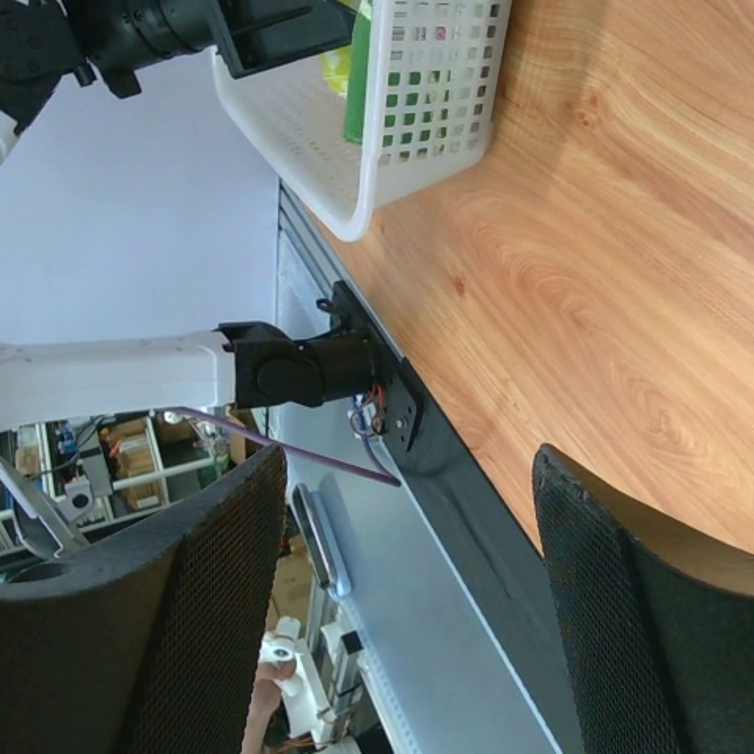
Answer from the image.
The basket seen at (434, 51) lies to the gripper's right.
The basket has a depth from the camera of 0.308 meters.
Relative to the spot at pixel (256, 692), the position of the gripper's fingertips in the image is higher.
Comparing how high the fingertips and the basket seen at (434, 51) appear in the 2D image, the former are lower.
